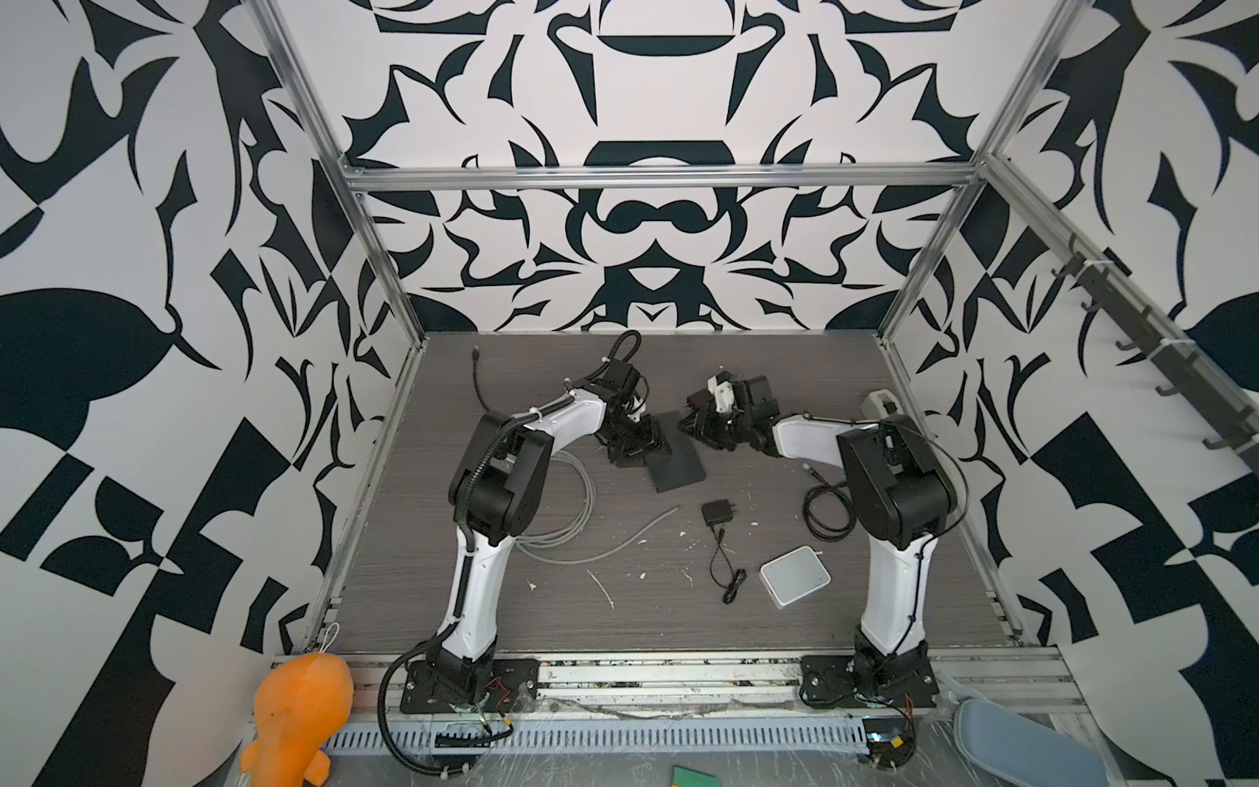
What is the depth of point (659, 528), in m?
0.92
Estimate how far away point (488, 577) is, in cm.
60.0
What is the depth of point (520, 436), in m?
0.60
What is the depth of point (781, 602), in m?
0.82
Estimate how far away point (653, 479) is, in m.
0.97
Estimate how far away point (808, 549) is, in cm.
87.5
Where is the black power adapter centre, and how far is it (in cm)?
(716, 513), 92.3 cm
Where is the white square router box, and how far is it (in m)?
(797, 573), 0.858 m
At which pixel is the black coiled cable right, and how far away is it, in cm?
(827, 535), 90.7 cm
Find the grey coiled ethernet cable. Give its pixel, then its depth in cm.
(574, 547), 89.9 cm
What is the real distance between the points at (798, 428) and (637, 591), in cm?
39.6
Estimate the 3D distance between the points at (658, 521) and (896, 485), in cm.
46.4
